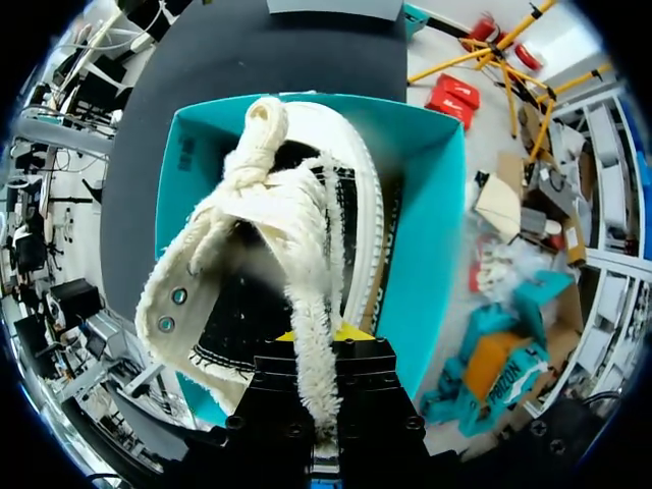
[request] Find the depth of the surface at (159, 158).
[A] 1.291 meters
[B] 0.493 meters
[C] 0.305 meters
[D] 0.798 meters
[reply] C
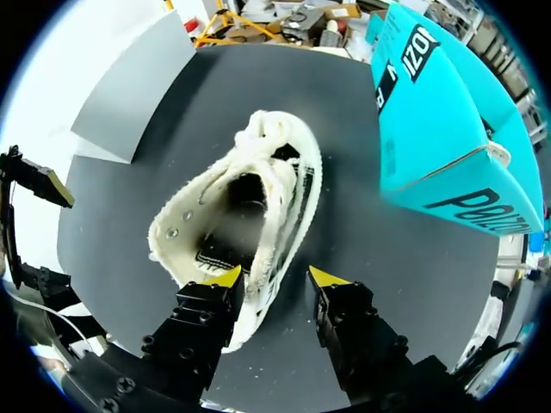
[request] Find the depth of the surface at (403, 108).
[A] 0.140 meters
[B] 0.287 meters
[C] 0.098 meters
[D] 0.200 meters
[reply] A
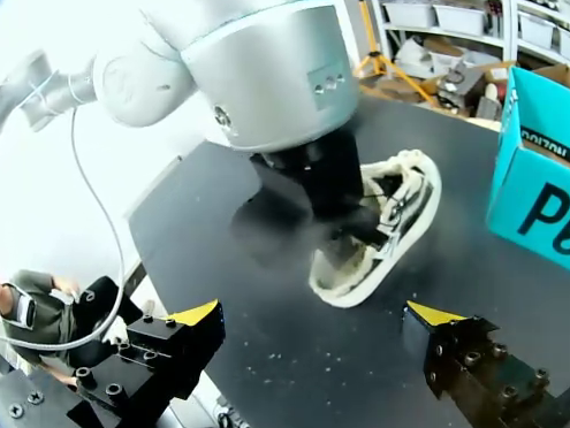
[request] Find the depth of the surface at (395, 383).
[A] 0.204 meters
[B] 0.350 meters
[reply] A
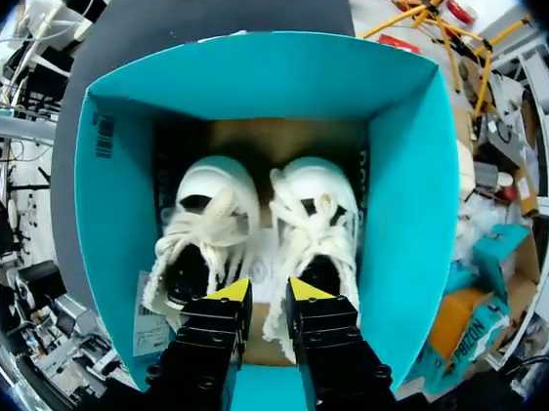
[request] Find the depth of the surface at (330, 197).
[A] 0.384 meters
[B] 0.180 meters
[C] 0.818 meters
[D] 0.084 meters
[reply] B
